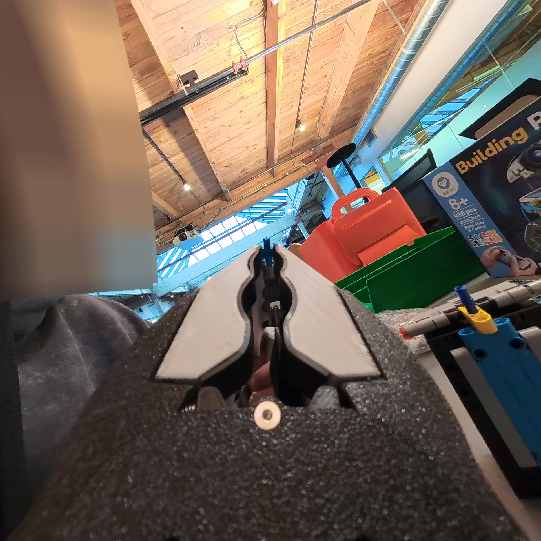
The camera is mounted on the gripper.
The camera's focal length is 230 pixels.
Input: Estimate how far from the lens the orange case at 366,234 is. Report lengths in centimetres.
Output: Roughly 67.2 centimeters
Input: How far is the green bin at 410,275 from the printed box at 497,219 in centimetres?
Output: Roughly 15.0 centimeters
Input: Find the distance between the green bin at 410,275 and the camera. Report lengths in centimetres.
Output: Roughly 44.4 centimeters
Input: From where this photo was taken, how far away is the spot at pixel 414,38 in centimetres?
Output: Roughly 272.1 centimeters
